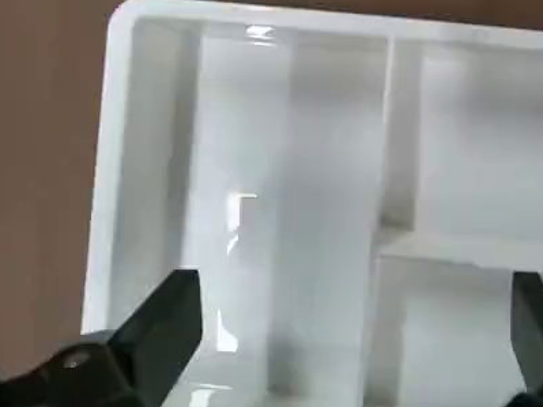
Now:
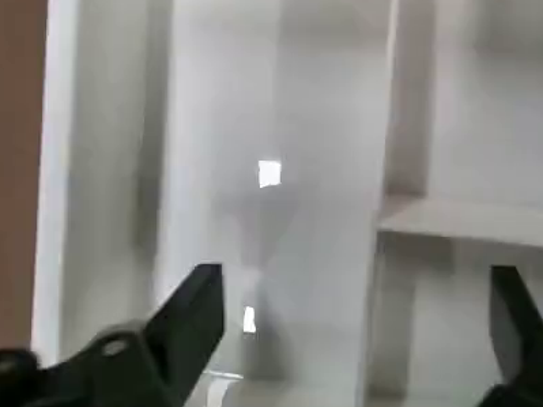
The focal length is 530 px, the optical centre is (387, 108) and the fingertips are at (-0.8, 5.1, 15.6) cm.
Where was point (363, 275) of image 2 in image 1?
[361, 297]
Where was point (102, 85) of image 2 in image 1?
[142, 135]
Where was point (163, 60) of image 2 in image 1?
[190, 111]
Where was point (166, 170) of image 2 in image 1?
[189, 205]
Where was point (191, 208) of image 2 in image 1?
[209, 238]
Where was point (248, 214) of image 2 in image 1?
[257, 243]
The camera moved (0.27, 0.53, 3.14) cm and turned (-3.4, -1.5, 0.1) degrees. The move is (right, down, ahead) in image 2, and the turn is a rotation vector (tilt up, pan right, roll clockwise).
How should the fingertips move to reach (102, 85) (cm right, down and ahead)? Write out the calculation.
In image 1: (142, 135)
Lens distortion: small
With the camera's turn undone = (142, 135) rotated by (3.4, 1.5, -0.1) degrees = (159, 104)
Disparity in x = 159 - 102 = 57 px
Pixels from centre = 159 - 387 = -228 px
Depth = (focal length * move right - pixels from centre * move ahead) / disparity = (530 * 0.27 - (-228) * 3.14) / 57 = (143.1 - (-715.92)) / 57 = 859.02 / 57 = 15.1 cm
Right of the camera = (x - centre x) * depth / focal length = (102 - 387) * 15.1 / 530 = -8.1 cm
Down from the camera = (y - centre y) * depth / focal length = (85 - 108) * 15.1 / 530 = -0.7 cm
Offset = (right, down, depth) - fingertips = (-8.1, -0.7, 15.1) - (-0.8, 5.1, 15.6) = (-7.3, -5.8, -0.5) cm
Would the fingertips close on that exact spot? no
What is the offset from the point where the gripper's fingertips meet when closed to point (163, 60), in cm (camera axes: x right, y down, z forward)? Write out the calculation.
In image 1: (190, 111)
Lens distortion: small
With the camera's turn undone = (190, 111) rotated by (3.4, 1.5, -0.1) degrees = (205, 80)
Disparity in x = 205 - 163 = 42 px
Pixels from centre = 205 - 387 = -182 px
Depth = (focal length * move right - pixels from centre * move ahead) / disparity = (530 * 0.27 - (-182) * 3.14) / 42 = (143.1 - (-571.48)) / 42 = 714.58 / 42 = 17.0 cm
Right of the camera = (x - centre x) * depth / focal length = (163 - 387) * 17.0 / 530 = -7.2 cm
Down from the camera = (y - centre y) * depth / focal length = (60 - 108) * 17.0 / 530 = -1.5 cm
Offset = (right, down, depth) - fingertips = (-7.2, -1.5, 17.0) - (-0.8, 5.1, 15.6) = (-6.4, -6.6, 1.4) cm
Would the fingertips close on that exact spot? no
